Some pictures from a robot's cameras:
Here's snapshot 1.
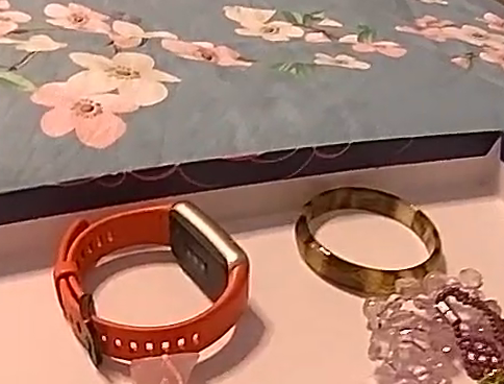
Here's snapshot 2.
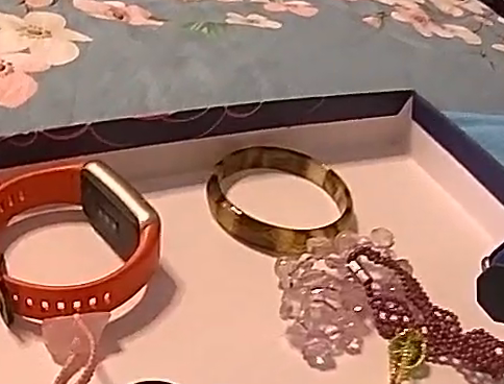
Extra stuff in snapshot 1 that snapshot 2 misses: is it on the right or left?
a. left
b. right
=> a
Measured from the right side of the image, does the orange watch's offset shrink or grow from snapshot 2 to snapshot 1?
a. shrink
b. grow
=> a
